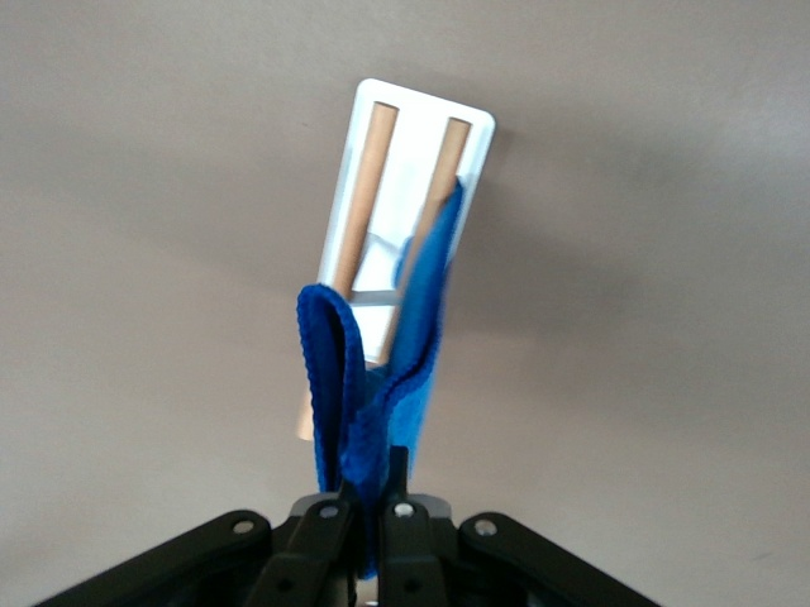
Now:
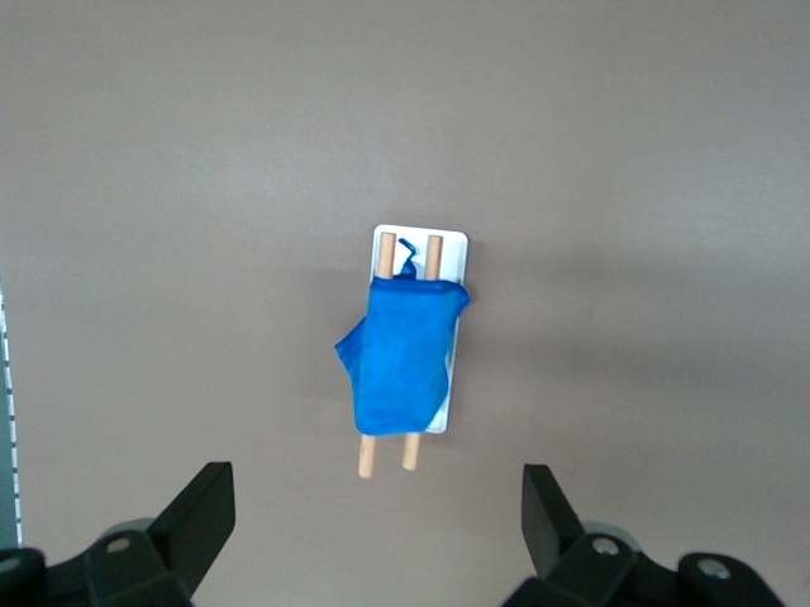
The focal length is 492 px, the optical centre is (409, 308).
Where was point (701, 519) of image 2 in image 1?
[678, 491]
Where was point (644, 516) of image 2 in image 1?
[619, 481]
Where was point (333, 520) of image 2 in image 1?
[265, 442]
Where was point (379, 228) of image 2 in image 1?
[367, 85]
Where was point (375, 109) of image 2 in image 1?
out of view
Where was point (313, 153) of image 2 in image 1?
out of view
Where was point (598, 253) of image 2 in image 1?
[666, 176]
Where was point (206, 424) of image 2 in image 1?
[105, 316]
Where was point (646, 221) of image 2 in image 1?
[746, 142]
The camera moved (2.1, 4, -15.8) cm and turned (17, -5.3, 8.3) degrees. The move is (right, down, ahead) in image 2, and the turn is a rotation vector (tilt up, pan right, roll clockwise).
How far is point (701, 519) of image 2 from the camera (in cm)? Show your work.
Same point in image 1: (678, 491)
Lens distortion: small
Without the rotation = (678, 491) rotated by (-17, 5.3, -8.3) degrees = (837, 645)
Shift in x = 837 − 701 = 136 px
Pixels from centre = 837 − 409 = 428 px
Depth = (focal length × move right − pixels from centre × move ahead) / shift = (492 × 2.1 − 428 × (-15.8)) / 136 = (1033.2 − (-6762.4)) / 136 = 7795.6 / 136 = 57.3 cm
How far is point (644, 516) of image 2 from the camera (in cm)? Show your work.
Same point in image 1: (619, 481)
Lens distortion: small
Without the rotation = (619, 481) rotated by (-17, 5.3, -8.3) degrees = (757, 639)
Shift in y = 639 − 516 = 123 px
Pixels from centre = 639 − 308 = 331 px
Depth = (focal length × move down − pixels from centre × move ahead) / shift = (492 × 4 − 331 × (-15.8)) / 123 = (1968 − (-5229.8)) / 123 = 7197.8 / 123 = 58.5 cm
